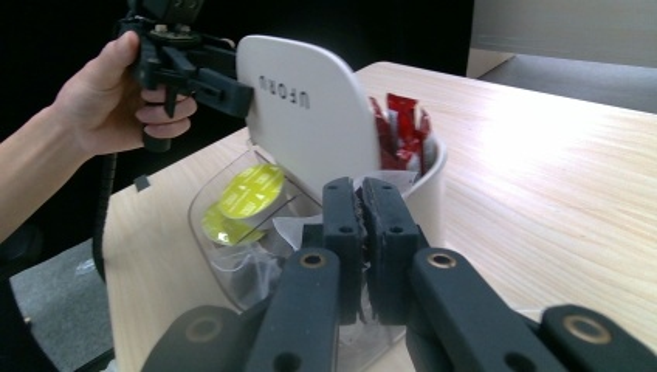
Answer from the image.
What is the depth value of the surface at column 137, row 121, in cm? 31.5 centimetres.
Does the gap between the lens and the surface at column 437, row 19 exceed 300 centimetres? No.
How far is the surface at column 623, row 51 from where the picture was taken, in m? 1.493 metres.
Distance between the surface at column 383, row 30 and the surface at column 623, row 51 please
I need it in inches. 45.5 inches.
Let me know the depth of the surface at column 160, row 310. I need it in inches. 13.0 inches.
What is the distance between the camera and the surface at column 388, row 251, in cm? 8.0 centimetres.
